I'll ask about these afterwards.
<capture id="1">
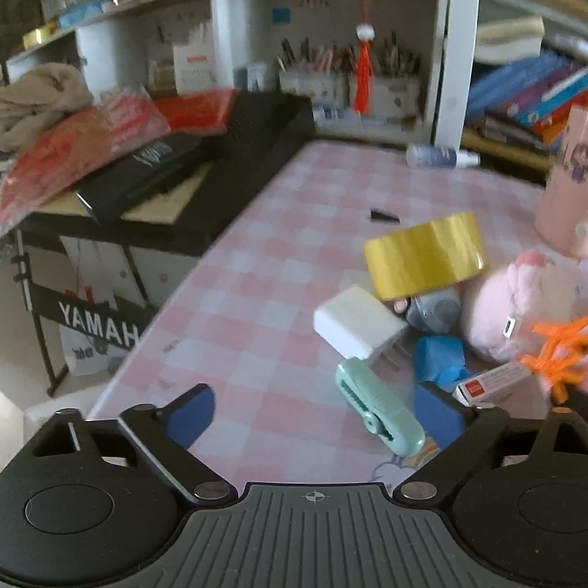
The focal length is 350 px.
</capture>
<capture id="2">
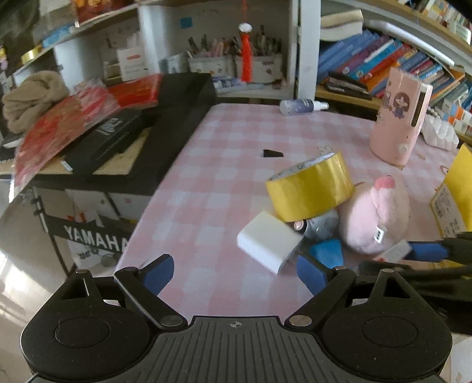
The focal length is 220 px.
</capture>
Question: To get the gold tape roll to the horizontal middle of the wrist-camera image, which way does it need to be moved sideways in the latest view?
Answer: left

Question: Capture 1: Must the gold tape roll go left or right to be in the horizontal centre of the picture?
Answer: left

